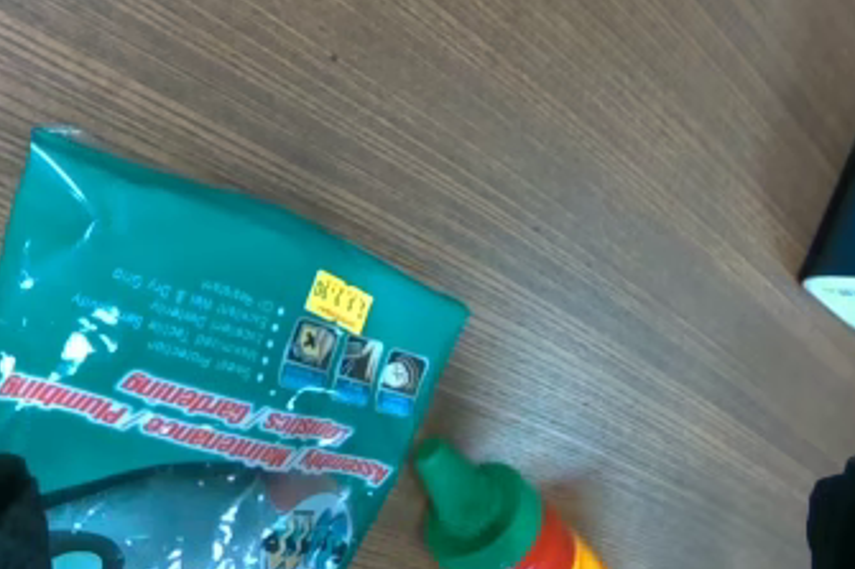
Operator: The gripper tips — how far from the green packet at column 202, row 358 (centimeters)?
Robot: Roughly 13.7 centimeters
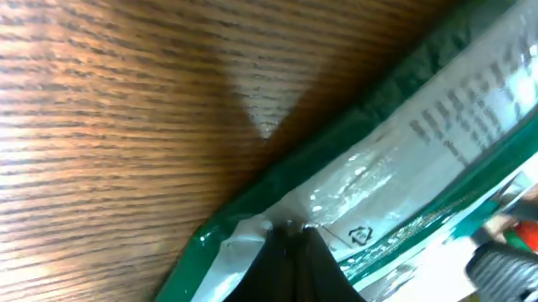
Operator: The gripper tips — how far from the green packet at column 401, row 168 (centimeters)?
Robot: Roughly 4.1 centimeters
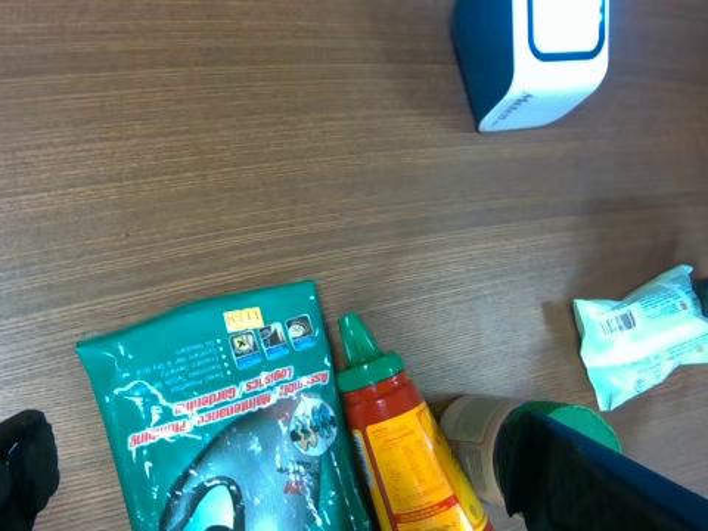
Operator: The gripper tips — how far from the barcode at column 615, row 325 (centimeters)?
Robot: Roughly 36.0 centimeters
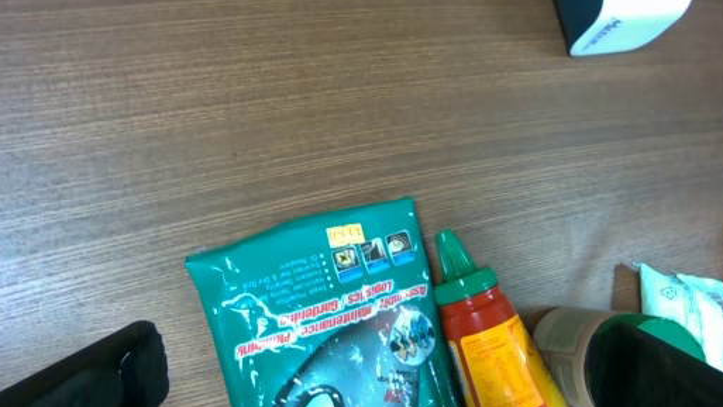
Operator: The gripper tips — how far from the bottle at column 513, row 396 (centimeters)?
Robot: Roughly 19.4 centimeters
